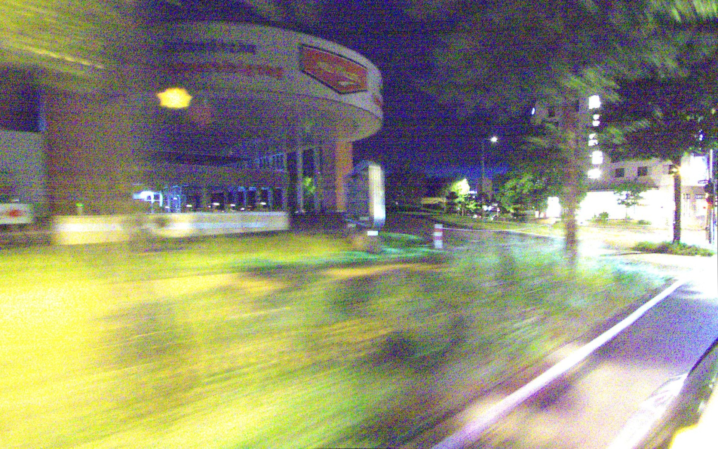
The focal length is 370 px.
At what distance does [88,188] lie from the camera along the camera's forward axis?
106 feet

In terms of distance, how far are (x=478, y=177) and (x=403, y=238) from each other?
103 feet

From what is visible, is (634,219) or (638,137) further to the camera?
(634,219)

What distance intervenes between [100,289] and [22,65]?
4.88m

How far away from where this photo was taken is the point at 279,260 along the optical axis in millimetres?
9516

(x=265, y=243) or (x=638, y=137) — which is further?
(x=638, y=137)

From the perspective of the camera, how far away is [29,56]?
2.15 metres

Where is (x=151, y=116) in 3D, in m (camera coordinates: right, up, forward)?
(-1.40, 0.69, 2.56)

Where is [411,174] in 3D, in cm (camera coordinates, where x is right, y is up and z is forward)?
(1137, 867, 7304)

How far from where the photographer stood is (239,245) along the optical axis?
11573 mm

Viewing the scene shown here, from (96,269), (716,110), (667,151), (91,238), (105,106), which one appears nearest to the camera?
(105,106)

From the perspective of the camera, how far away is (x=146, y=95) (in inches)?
101

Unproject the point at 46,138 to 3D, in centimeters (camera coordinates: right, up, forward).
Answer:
(-2515, 642, 3030)

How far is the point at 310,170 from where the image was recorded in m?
64.1

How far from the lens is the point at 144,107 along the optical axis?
2.64 m

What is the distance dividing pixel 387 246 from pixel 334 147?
40.9 meters

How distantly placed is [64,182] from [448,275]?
36.1 metres

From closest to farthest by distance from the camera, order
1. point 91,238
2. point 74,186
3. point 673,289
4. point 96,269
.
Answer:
point 96,269, point 673,289, point 91,238, point 74,186

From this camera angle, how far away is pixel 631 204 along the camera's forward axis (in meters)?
49.0

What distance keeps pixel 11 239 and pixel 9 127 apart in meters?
19.4

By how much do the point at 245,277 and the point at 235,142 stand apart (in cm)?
4989

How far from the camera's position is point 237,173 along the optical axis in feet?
188

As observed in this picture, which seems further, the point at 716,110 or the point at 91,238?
the point at 716,110
